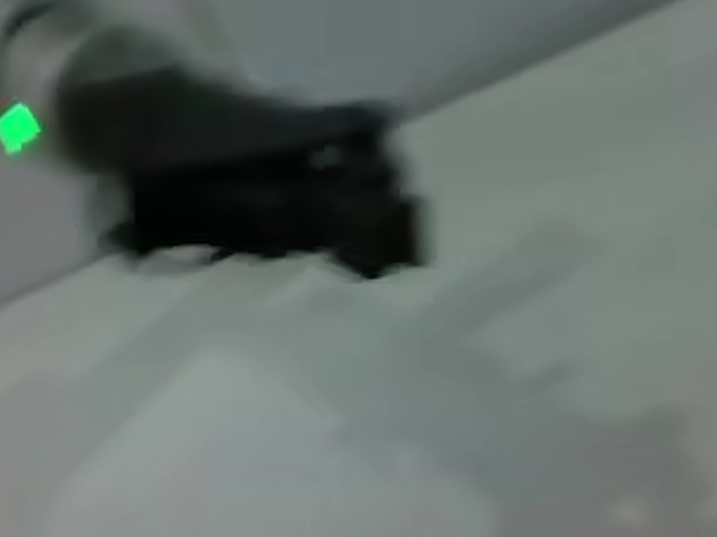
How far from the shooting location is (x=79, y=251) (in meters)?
0.839

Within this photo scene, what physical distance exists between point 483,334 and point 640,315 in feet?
0.229

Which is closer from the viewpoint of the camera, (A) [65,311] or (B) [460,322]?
(B) [460,322]

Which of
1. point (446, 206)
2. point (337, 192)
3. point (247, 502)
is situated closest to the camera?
point (337, 192)

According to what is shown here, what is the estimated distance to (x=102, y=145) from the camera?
0.428m

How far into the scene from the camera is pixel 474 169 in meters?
0.774

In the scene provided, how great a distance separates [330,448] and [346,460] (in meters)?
0.014

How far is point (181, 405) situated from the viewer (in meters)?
0.678

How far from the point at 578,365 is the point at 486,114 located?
264 mm

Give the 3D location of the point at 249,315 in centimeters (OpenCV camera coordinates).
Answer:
(-5.5, 2.4, 72.6)

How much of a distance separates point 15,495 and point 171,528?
102mm

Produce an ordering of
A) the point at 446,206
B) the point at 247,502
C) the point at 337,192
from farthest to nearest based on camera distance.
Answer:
the point at 446,206
the point at 247,502
the point at 337,192

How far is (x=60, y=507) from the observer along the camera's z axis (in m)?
0.643

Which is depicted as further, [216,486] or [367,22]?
[367,22]

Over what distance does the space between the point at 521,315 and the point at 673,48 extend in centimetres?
24.9

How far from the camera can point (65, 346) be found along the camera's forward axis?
2.514 ft

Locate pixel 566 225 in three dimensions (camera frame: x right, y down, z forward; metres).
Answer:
(0.100, -0.021, 0.692)

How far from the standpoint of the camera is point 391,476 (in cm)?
57.7

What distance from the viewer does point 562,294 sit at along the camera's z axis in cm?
64.3

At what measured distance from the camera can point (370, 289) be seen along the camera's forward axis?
2.320 ft

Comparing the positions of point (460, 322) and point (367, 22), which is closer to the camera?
point (460, 322)

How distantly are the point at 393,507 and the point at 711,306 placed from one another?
6.22 inches

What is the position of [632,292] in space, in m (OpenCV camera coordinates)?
(0.120, 0.010, 0.626)
